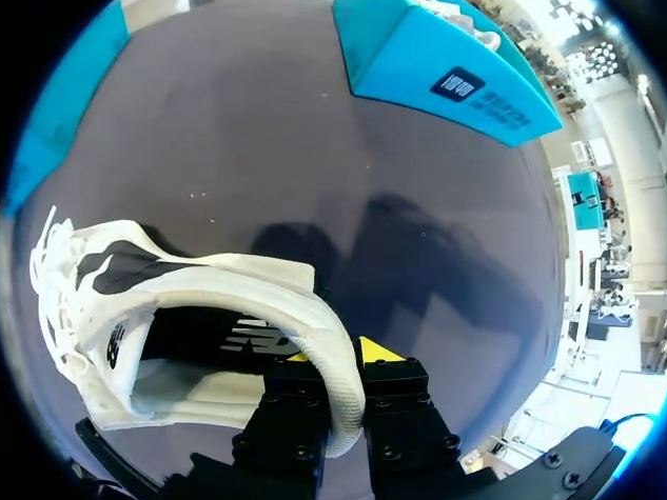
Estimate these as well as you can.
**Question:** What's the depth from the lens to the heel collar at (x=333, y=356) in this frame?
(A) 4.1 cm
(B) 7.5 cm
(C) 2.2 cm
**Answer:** B

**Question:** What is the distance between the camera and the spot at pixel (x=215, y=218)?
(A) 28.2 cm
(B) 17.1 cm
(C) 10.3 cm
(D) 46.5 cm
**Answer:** B

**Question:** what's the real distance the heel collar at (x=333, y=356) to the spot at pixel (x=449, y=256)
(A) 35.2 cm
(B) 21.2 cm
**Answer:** B

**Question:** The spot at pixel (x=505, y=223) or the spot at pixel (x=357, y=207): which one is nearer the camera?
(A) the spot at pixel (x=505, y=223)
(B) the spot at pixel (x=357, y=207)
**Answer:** B

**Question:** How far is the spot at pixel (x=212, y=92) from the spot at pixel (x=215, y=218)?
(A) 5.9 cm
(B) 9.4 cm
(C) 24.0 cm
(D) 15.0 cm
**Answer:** D

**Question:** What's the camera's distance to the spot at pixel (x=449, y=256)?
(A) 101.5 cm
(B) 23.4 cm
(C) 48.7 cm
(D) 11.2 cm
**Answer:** B

